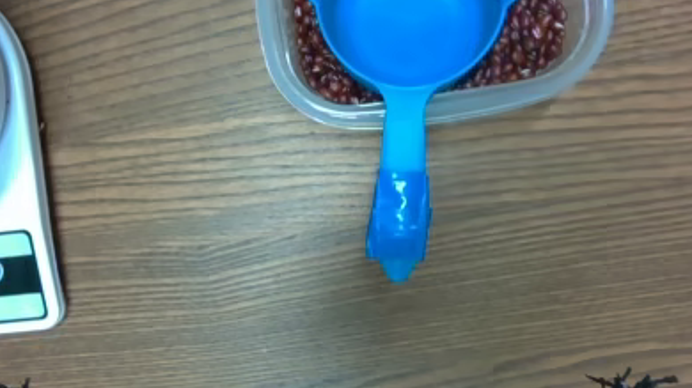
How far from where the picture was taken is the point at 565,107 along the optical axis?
1.108 feet

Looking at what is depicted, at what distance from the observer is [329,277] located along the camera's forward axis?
1.125 ft

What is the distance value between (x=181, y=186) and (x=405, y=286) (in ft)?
0.480

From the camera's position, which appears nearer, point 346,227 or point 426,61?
point 426,61

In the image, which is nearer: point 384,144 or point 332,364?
point 384,144

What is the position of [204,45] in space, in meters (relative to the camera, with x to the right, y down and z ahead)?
(-0.084, -0.088, 0.341)

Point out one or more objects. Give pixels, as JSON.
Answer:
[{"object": "clear tub", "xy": [272, 18]}]

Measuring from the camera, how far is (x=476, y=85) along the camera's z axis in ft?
0.956

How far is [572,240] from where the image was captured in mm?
340

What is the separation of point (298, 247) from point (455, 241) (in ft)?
0.302

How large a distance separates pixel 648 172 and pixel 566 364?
121 millimetres

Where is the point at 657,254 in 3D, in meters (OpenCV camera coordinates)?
(0.179, 0.035, 0.339)

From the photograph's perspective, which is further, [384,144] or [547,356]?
[547,356]

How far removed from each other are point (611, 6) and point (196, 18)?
0.729 feet

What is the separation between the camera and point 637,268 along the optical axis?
33.9 cm

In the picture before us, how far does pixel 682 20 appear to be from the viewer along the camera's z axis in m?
0.335

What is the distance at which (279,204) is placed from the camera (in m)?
0.342

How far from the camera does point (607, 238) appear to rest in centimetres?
33.9
